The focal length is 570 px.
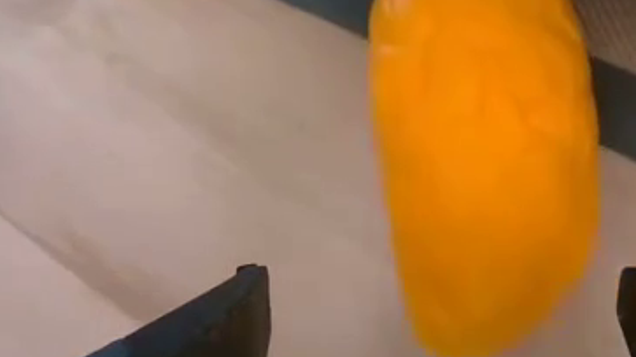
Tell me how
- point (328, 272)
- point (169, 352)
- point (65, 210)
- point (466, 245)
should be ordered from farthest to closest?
point (65, 210) > point (328, 272) > point (466, 245) > point (169, 352)

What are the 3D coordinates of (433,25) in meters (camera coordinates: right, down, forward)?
(0.027, -0.036, 0.132)

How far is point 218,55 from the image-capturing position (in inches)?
8.51

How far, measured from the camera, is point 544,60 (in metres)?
0.124

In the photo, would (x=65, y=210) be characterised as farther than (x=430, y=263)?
Yes

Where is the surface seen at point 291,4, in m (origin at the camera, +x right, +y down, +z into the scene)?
(-0.009, -0.063, 0.212)

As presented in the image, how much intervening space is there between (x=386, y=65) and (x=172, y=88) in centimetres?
10.8

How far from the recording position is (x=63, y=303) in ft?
0.673

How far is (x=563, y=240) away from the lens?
0.117 metres

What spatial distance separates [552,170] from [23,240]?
18.7cm

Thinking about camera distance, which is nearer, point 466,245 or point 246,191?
point 466,245

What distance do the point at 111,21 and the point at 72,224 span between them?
0.270 ft

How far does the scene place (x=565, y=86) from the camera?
12.4 centimetres

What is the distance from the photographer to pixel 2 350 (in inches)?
8.18

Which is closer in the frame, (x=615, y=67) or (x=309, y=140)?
(x=615, y=67)

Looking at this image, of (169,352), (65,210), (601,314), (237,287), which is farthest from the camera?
(65,210)

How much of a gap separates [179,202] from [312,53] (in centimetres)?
6.9

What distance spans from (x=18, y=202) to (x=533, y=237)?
0.190 m

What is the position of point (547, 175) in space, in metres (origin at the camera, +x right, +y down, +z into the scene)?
(0.050, -0.001, 0.117)

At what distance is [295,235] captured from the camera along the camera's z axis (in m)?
0.183

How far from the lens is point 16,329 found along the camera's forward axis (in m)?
0.208

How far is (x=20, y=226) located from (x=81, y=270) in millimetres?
34

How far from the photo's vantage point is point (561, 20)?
0.431ft
